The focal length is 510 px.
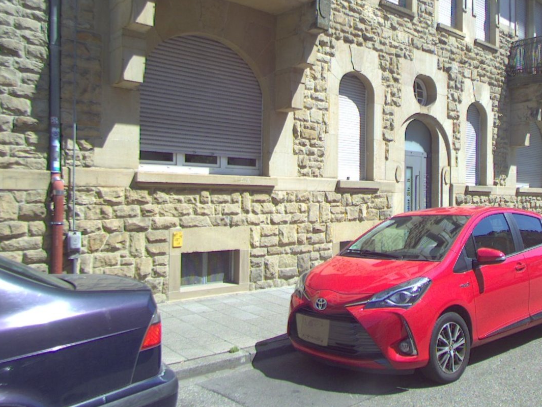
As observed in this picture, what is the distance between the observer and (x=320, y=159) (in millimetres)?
8942

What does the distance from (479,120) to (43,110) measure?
10318mm

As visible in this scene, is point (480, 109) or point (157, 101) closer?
point (157, 101)

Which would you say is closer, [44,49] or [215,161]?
[44,49]

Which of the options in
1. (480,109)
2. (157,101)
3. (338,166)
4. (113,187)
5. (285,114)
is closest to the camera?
(113,187)

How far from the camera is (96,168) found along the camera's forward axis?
659 cm

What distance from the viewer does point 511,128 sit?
13157 mm

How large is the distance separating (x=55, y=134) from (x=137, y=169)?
1080 millimetres

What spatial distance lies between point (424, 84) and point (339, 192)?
3.95 meters

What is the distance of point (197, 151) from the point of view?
7.89 metres

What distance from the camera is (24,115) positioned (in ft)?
19.9

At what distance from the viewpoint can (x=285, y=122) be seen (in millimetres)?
8440

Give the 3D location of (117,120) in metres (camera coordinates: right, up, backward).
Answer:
(-2.01, 1.05, -6.77)

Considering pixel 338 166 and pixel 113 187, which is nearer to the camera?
pixel 113 187

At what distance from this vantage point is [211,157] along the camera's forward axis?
26.5 ft

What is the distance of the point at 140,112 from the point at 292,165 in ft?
9.06

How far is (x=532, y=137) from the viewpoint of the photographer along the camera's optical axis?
13.1 meters

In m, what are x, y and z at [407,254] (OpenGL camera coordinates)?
(1.31, -0.47, -4.80)

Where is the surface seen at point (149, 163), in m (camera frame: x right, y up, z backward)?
(-1.72, 0.55, -7.33)

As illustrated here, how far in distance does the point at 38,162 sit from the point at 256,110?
3454 millimetres

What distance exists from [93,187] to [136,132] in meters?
0.92

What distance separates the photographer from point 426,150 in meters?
11.3

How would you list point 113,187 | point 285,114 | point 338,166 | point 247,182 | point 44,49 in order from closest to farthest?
point 44,49 < point 113,187 < point 247,182 < point 285,114 < point 338,166
